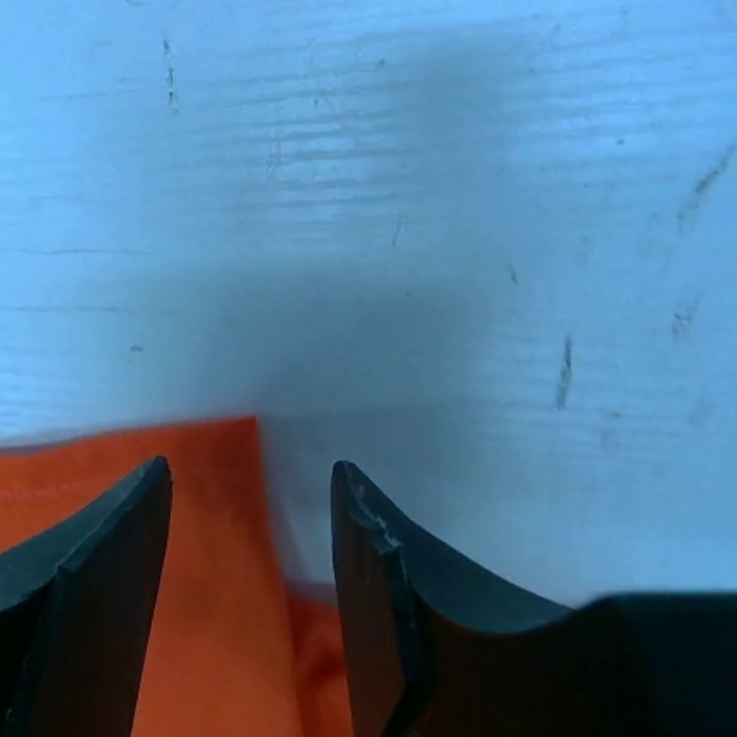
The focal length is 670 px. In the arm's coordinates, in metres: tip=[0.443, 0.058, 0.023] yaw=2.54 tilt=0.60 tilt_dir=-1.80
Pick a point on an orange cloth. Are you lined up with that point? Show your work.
Orange cloth: pixel (244, 695)
Going straight down, the gripper lands at: (264, 453)
Error right in the picture: about -0.003 m
Error up in the picture: about -0.065 m
Picture right, in the arm's axes = (cos(yaw), sin(yaw)) = (cos(2.54), sin(2.54)) = (-0.824, 0.566)
Picture up, in the arm's axes = (-sin(yaw), cos(yaw)) = (-0.566, -0.824)
Move = error right * picture right + error up * picture up = -0.003 * (-0.824, 0.566) + (-0.065) * (-0.566, -0.824) = (0.039, 0.052) m
Target = tip + move = (0.443, 0.058) + (0.039, 0.052) = (0.482, 0.110) m
Length of the move = sqrt(0.039^2 + 0.052^2) = 0.065 m
Lined up (within 0.02 m)? 0.065 >= 0.02, so no
